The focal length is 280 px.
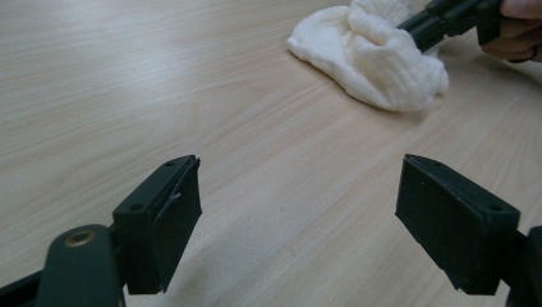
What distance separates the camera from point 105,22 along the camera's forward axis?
0.757 ft

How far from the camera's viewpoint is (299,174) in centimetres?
17.1

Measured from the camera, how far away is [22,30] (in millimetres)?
207

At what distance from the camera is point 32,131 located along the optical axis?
0.156 m

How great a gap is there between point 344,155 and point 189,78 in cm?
12.5

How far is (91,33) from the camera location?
21.8 centimetres

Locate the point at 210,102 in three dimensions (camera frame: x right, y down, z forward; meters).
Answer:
(-0.043, -0.036, 0.194)

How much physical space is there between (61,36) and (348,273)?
0.847ft

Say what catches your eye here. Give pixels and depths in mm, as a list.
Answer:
- cloth [372,58]: 207 mm

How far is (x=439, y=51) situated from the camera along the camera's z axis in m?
0.304

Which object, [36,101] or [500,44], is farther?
[500,44]

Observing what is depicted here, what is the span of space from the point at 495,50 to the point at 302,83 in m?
0.206

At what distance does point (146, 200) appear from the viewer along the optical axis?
0.068 meters

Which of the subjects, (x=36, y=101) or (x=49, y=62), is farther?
(x=49, y=62)

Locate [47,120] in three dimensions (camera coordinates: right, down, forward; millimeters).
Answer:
(-132, -19, 162)

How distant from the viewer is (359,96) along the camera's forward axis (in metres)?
0.222

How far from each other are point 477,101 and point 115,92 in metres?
0.304

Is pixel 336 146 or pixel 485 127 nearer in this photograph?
pixel 336 146
